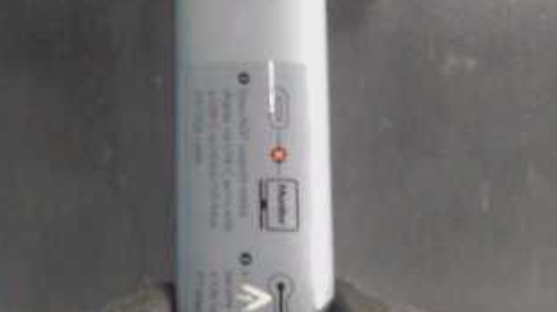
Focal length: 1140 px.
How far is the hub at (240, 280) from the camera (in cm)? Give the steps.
Physical size ≈ 2.2 cm
Edges: (175, 281), (332, 280)
Apparent size = √((332 − 175)² + (281 − 280)²) = 157 px
Depth = focal length × physical size / apparent size = 1140 × 2.2 / 157 = 16.0 cm
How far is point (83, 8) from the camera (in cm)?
24.5
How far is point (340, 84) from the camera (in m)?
0.243
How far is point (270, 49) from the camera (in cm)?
15.8
